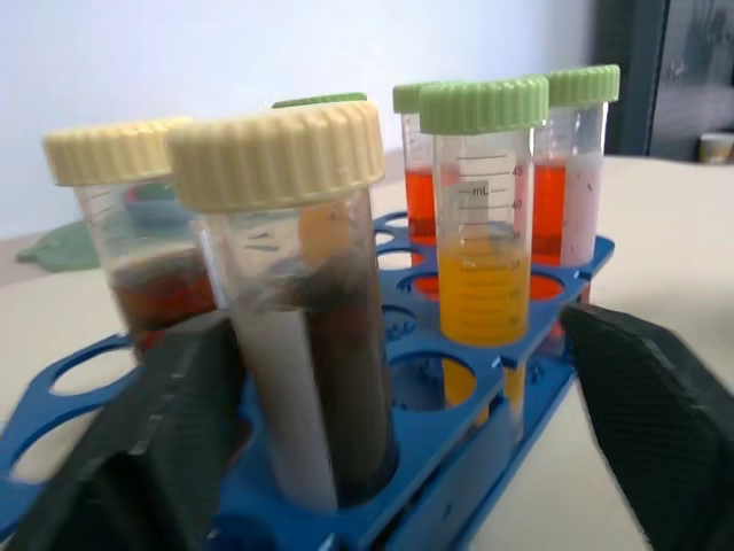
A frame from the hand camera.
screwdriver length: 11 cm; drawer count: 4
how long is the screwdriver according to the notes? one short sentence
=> the screwdriver is 11 cm long.
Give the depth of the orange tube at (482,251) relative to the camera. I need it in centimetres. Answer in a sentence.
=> It's roughly 12.8 centimeters from the lens.
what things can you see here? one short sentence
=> there's a blue rack holding several capped tubes of colored liquid on a pale table, with dark gripper fingers in front.
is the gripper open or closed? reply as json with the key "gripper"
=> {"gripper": "open"}
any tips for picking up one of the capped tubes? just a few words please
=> grip gently, keep it upright
